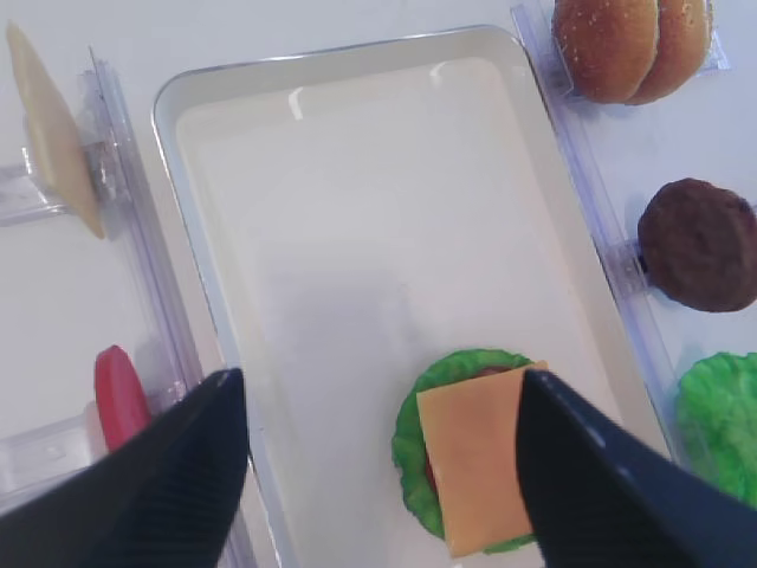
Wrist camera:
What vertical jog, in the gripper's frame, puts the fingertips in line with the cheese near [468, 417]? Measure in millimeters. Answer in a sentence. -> The up/down offset of the cheese near [468, 417] from the tool axis, in the tool frame, is 129mm down.
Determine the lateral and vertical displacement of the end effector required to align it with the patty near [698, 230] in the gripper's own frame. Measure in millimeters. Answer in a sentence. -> To line the gripper up with the patty near [698, 230] in its own frame, it should move 200mm to the right and 47mm down.
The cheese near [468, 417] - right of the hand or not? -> yes
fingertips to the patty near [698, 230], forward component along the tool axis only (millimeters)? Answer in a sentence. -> The approach-axis offset between the TCP and the patty near [698, 230] is 242mm.
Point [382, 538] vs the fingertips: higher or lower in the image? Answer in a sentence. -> In the image, point [382, 538] appears lower than the fingertips.
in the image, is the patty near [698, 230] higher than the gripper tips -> Yes.
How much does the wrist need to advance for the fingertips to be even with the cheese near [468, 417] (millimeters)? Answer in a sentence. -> The approach depth from the fingertips to the cheese near [468, 417] is about 164mm.
